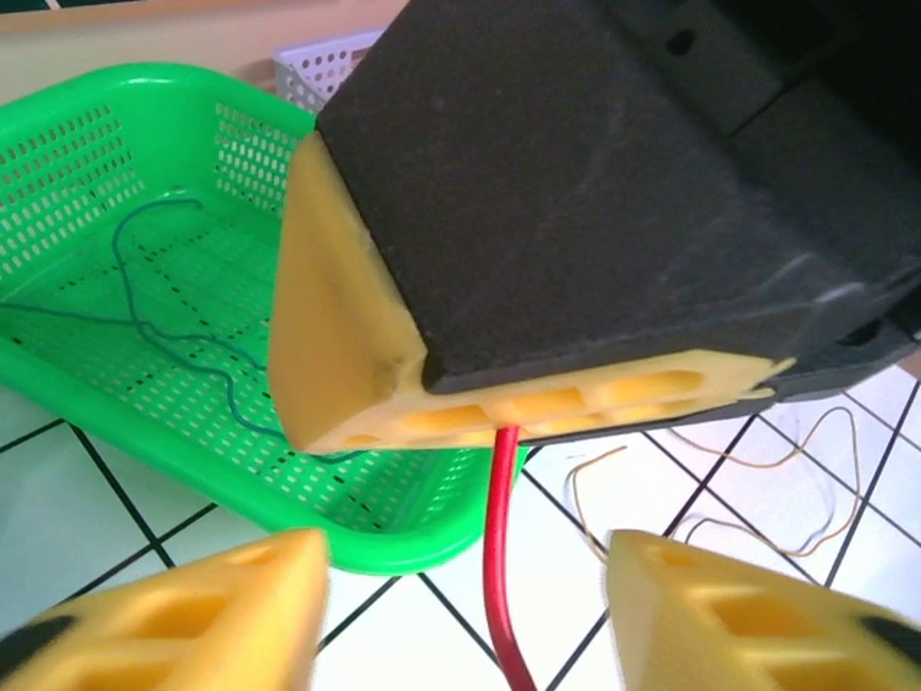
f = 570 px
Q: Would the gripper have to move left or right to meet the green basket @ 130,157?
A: left
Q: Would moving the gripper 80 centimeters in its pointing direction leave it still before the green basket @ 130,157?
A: No.
